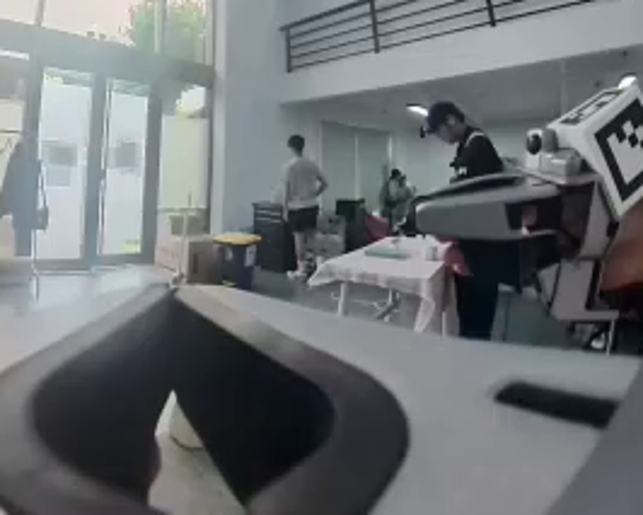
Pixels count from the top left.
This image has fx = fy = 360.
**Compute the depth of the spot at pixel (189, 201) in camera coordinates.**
4.95 m

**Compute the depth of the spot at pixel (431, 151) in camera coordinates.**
7.27 m

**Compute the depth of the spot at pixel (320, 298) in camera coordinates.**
4.26 m

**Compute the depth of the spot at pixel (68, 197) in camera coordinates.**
3.46 m

